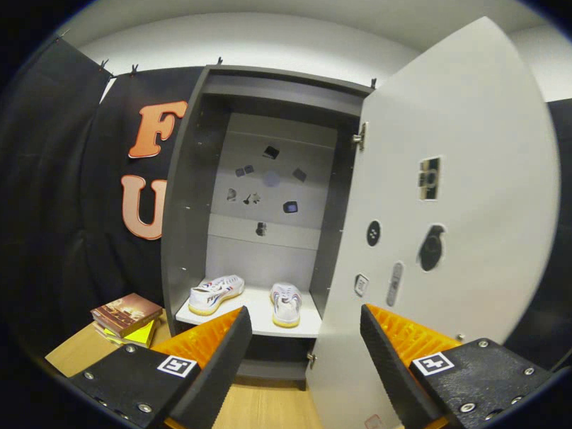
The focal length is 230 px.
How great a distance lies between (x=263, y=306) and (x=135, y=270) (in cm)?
71.3

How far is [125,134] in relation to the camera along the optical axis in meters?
0.820

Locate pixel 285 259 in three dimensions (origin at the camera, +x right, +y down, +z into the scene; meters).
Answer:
(-0.003, 0.159, 0.703)

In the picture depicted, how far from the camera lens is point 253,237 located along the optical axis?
27.23 inches

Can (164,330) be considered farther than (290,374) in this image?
Yes

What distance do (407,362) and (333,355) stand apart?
0.371m

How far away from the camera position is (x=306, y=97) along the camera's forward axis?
0.433 meters

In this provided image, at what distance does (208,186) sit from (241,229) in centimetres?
17.6

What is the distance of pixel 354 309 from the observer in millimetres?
328

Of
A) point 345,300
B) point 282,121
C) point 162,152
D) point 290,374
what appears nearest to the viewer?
point 345,300

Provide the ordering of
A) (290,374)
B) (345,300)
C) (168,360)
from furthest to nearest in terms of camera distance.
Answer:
(290,374) > (345,300) > (168,360)

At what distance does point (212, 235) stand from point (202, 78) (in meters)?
0.498

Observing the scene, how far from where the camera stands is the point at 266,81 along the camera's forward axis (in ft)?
1.393

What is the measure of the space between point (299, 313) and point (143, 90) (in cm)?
124.9

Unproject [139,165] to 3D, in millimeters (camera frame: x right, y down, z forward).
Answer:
(-633, -237, 834)

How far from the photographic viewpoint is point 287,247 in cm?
69.8

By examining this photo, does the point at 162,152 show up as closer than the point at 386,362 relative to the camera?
No

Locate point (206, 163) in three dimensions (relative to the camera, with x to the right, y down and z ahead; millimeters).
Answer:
(-203, -145, 550)

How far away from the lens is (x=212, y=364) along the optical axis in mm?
78

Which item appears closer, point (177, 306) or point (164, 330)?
point (177, 306)

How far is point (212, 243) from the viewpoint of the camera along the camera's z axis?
2.256 ft

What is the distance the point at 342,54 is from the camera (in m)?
0.936

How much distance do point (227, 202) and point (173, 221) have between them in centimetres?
27.3
